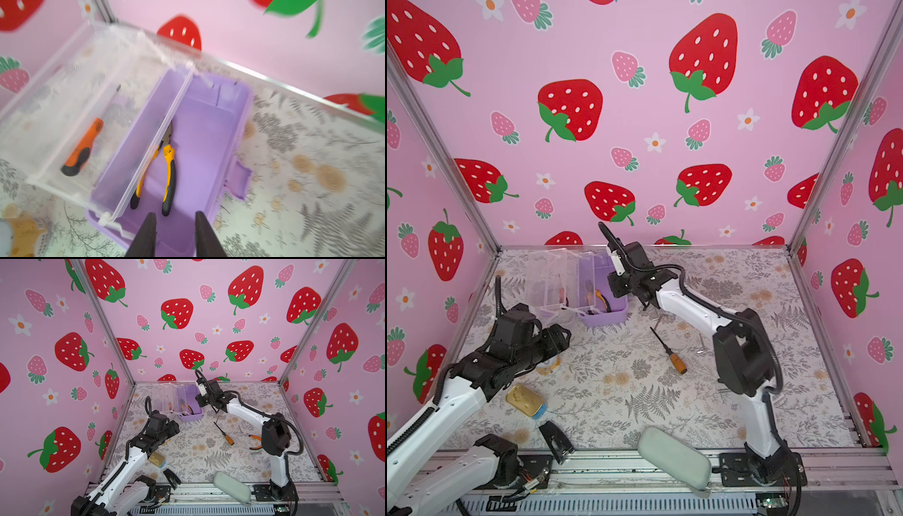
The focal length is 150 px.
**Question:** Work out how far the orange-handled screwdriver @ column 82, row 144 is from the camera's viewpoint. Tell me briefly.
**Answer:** About 21.2 cm from the camera.

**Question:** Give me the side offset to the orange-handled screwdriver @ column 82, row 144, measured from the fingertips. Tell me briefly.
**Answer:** Roughly 12.6 cm to the left for the orange-handled screwdriver @ column 82, row 144.

